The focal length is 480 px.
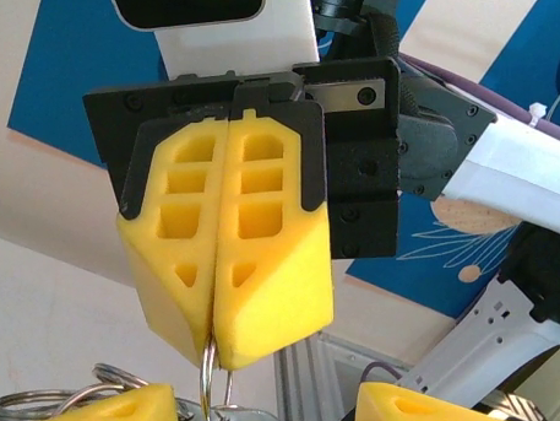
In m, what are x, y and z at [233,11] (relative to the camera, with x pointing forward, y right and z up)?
(0.135, -0.013, 0.055)

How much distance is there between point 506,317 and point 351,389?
0.386 metres

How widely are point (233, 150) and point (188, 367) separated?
554 mm

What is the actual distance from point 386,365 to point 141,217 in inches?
31.77

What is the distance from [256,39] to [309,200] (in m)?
0.070

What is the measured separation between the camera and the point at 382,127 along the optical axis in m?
0.163

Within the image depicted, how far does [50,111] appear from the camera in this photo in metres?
0.636

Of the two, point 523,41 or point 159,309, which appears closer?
point 159,309

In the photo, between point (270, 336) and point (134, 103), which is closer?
point (270, 336)

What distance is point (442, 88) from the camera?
253mm

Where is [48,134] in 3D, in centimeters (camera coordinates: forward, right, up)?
(65.0, -31.8, 10.4)

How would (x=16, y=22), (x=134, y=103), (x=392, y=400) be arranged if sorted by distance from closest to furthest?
(x=392, y=400) < (x=134, y=103) < (x=16, y=22)

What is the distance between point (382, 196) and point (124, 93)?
91 mm

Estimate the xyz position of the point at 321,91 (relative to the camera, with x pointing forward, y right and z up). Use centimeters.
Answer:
(15.7, 1.3, 3.8)

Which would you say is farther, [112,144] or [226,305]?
[112,144]

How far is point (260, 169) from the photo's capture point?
11.8 cm

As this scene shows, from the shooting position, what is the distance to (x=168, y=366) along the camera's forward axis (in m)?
0.606

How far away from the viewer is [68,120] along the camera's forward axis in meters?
0.643

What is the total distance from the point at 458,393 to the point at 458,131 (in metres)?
0.302

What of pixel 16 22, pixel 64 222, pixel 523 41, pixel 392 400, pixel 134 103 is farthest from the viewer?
pixel 64 222

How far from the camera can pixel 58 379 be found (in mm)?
511

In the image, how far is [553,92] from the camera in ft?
2.194

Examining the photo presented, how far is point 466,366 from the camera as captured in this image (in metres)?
0.450
